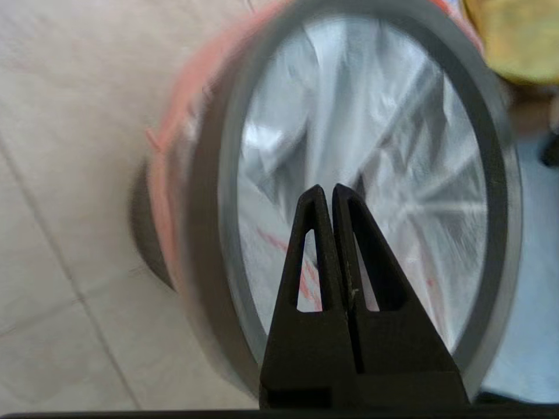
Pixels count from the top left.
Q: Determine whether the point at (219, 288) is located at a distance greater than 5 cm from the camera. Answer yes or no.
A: yes
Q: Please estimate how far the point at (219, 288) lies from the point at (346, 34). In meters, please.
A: 0.156 m
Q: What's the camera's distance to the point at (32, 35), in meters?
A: 0.363 m
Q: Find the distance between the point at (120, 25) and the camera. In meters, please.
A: 0.403 m
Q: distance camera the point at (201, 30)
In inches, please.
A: 17.7 in
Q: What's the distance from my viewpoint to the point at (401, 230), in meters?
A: 0.296 m
